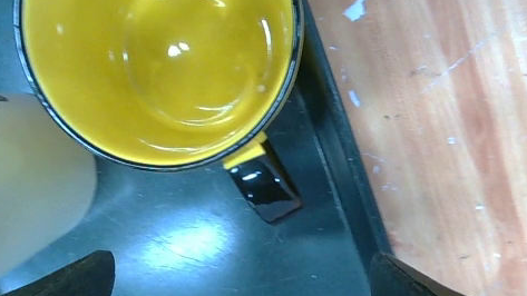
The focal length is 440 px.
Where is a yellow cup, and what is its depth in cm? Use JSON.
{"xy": [164, 69], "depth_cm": 21.0}
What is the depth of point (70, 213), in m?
0.211
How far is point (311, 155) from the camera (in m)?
0.224
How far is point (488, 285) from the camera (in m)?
0.238
